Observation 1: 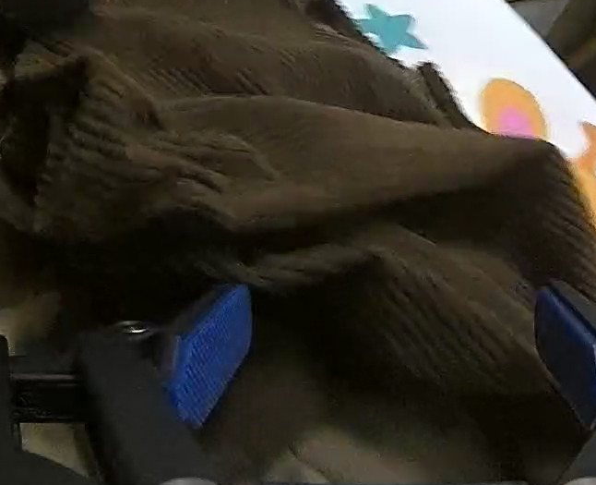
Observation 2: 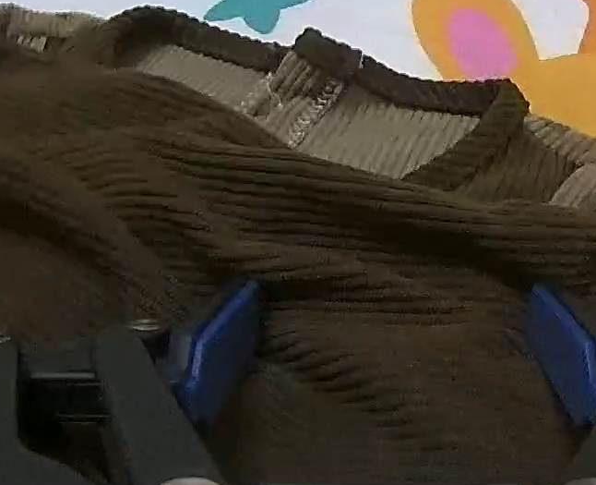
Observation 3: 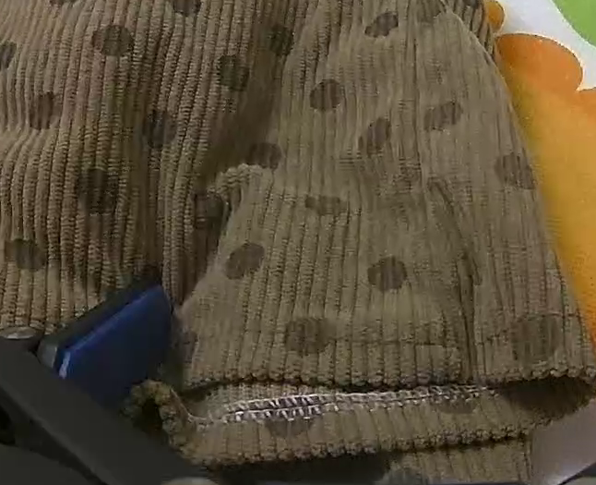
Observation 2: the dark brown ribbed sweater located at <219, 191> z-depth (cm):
15.1
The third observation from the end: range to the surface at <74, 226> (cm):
14.4
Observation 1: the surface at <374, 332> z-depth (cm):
14.6
